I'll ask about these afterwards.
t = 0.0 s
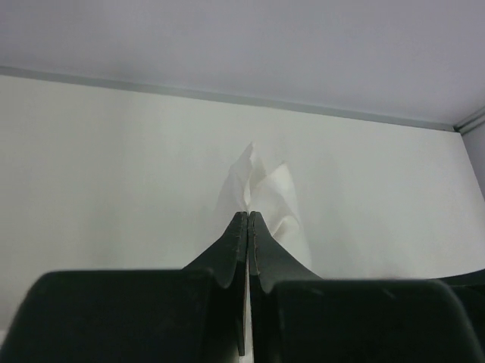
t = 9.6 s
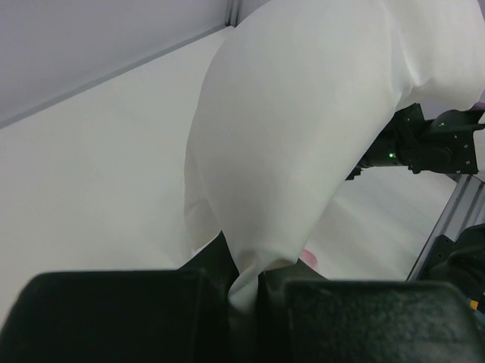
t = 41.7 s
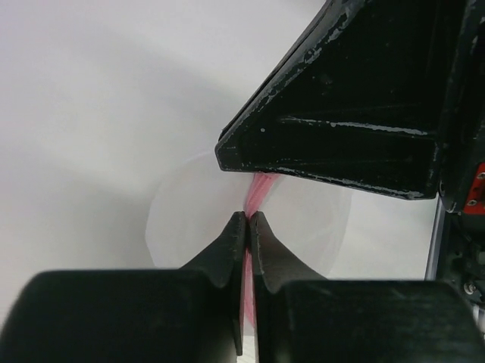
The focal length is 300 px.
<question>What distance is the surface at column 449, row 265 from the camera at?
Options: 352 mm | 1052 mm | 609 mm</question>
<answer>352 mm</answer>
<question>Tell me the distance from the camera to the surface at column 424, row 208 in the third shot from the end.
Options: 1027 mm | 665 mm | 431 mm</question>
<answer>665 mm</answer>
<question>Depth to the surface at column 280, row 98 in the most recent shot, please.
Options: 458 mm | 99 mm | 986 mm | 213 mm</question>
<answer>99 mm</answer>
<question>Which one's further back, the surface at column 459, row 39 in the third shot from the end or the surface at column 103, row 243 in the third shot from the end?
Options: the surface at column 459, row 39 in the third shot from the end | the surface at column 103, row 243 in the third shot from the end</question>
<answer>the surface at column 459, row 39 in the third shot from the end</answer>
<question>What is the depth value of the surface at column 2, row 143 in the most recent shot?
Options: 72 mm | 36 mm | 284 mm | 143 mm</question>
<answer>284 mm</answer>
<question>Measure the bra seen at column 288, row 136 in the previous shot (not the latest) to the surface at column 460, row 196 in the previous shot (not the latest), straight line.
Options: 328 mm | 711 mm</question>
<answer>711 mm</answer>
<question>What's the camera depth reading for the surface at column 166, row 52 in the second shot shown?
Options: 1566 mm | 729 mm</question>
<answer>729 mm</answer>
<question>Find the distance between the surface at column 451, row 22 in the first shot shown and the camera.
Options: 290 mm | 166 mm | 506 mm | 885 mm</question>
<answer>506 mm</answer>
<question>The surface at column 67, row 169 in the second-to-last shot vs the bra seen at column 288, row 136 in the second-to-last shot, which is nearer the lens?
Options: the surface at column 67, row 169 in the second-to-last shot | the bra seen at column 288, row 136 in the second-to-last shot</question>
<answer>the bra seen at column 288, row 136 in the second-to-last shot</answer>
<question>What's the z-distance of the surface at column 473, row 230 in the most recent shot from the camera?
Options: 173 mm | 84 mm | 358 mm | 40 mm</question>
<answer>358 mm</answer>
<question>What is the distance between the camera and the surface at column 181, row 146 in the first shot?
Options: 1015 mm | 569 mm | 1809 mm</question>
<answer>569 mm</answer>
